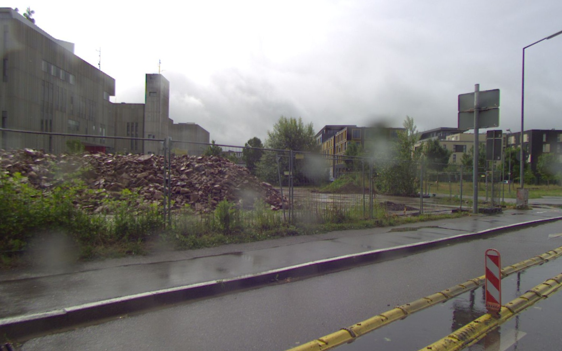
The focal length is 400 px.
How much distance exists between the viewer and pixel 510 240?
1092 cm

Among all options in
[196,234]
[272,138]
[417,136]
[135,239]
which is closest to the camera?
[135,239]

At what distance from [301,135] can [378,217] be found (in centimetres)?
3902

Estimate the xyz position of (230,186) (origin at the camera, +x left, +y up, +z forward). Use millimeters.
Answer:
(2032, -446, 16109)

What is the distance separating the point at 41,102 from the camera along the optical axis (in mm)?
66115

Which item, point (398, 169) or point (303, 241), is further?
point (398, 169)

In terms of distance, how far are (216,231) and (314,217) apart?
131 inches

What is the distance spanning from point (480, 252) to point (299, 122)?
1659 inches

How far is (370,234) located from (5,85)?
2651 inches

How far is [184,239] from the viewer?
7601mm

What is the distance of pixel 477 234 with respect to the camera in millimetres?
11444

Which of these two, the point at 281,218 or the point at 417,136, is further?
the point at 417,136

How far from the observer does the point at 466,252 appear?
883 centimetres

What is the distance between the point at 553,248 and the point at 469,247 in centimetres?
170

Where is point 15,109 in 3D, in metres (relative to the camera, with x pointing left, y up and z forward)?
(40.70, 9.74, 59.27)

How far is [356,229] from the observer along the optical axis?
10.9 meters

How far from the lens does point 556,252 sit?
858cm

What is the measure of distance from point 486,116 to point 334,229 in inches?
391

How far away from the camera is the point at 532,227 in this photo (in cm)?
1375

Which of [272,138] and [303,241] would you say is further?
[272,138]

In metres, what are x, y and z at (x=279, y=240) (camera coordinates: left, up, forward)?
(0.04, -1.36, 8.82)

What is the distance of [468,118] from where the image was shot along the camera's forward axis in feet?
56.7

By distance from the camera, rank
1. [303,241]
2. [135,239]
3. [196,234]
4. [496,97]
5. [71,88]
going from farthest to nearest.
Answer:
[71,88], [496,97], [303,241], [196,234], [135,239]
